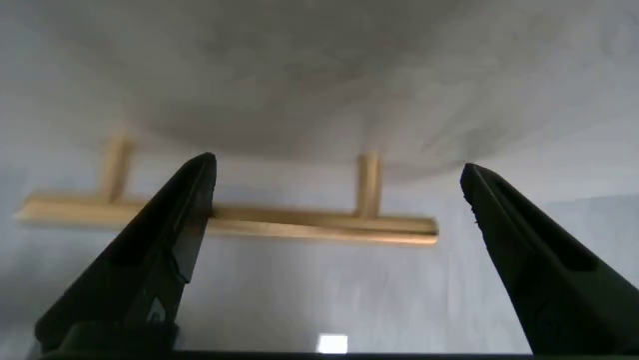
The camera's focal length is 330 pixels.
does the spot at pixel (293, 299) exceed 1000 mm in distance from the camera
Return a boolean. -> false
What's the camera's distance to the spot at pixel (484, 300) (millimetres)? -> 587 mm
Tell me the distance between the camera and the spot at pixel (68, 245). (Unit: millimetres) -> 497 mm
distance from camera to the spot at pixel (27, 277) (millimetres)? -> 490 mm
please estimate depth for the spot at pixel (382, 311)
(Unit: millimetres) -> 571 mm
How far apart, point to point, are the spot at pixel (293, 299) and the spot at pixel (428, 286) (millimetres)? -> 241 mm
